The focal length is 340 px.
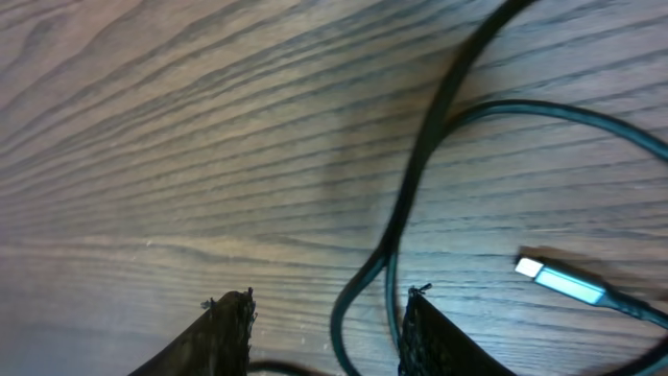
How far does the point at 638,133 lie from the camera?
109 millimetres

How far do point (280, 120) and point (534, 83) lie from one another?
97 millimetres

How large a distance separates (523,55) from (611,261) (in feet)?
0.28

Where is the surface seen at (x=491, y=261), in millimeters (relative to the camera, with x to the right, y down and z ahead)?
(66, 31, 140)

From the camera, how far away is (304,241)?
0.537ft

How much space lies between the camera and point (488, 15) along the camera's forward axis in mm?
112

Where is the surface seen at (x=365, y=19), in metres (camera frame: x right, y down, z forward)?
(0.013, -0.061, 0.123)

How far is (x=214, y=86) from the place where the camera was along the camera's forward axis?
150mm

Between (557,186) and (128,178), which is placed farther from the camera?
(128,178)

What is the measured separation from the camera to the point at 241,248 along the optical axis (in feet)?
0.58

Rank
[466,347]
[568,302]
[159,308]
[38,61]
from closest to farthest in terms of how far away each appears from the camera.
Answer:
[466,347] → [568,302] → [38,61] → [159,308]

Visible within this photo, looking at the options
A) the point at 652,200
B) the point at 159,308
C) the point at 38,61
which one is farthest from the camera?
the point at 159,308

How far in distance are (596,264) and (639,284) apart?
0.053 ft

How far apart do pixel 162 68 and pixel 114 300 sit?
163mm

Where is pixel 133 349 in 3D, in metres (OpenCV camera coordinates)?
(-0.141, 0.116, 0.238)

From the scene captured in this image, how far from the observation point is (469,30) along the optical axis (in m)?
0.12

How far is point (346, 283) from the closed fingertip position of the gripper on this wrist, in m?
0.07

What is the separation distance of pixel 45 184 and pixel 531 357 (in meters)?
0.28

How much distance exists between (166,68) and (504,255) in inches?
6.64

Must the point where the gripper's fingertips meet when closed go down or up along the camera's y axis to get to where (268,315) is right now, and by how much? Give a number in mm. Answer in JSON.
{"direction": "down", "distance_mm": 37}

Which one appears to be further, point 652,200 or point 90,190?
point 90,190

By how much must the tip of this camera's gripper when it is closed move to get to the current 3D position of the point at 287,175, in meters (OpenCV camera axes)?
(-0.020, -0.039, 0.060)

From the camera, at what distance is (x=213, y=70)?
148 millimetres

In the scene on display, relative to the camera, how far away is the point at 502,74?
0.12m

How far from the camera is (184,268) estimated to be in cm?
19.5

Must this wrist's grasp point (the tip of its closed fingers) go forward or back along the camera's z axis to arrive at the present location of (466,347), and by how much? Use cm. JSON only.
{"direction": "back", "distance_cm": 3.1}
